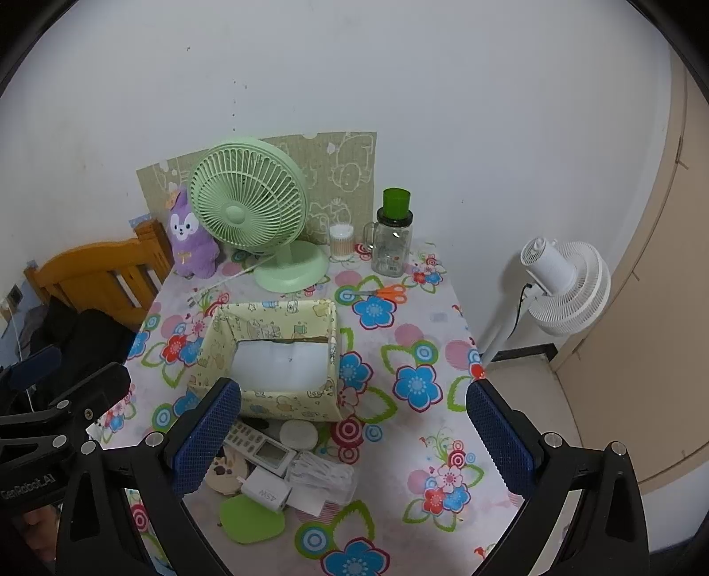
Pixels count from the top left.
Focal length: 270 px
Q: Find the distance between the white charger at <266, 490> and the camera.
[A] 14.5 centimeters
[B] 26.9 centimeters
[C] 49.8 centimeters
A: [B] 26.9 centimeters
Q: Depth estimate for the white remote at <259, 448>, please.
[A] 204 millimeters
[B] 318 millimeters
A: [B] 318 millimeters
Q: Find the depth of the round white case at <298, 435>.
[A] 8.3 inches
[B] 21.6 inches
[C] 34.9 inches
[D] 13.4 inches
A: [D] 13.4 inches
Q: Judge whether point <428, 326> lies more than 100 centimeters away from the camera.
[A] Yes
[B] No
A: [B] No
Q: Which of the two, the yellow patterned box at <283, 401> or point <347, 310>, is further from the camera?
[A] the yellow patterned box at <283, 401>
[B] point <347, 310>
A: [B] point <347, 310>
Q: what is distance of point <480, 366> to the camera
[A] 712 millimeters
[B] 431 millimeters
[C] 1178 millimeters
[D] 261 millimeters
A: [B] 431 millimeters
